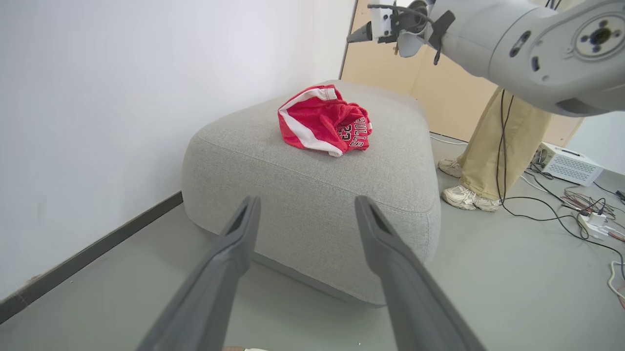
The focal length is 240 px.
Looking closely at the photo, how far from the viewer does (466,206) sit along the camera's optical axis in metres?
1.042

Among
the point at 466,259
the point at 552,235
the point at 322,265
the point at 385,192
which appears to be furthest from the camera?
the point at 552,235

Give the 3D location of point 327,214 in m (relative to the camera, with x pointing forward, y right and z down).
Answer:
(0.431, 0.027, 0.050)

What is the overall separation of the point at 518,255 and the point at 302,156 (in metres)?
0.940

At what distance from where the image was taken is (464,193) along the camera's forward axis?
103.6 cm

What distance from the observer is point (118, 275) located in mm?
568

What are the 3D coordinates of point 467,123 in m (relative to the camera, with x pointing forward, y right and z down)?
(1.886, 1.252, -0.518)

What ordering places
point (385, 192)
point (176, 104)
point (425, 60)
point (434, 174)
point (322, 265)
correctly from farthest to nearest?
point (425, 60) → point (176, 104) → point (434, 174) → point (322, 265) → point (385, 192)

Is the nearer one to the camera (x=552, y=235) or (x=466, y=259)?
(x=466, y=259)

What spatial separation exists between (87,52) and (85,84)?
0.195ft

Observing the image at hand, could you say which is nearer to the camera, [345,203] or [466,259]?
[345,203]

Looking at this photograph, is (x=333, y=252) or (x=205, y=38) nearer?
(x=333, y=252)

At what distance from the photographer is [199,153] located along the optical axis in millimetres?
498

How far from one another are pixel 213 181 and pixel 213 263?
0.463 m

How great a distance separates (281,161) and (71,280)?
0.591 metres

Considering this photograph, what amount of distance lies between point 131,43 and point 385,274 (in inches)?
26.91

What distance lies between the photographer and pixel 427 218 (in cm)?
41.5

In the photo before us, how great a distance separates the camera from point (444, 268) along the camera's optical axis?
75.1cm

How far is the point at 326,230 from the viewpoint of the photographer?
1.444ft

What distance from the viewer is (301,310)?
22.67 inches

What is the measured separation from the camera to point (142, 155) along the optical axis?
617mm

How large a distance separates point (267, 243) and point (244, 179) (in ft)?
0.496

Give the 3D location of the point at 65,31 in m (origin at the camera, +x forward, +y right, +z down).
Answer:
(0.388, -0.442, -0.280)
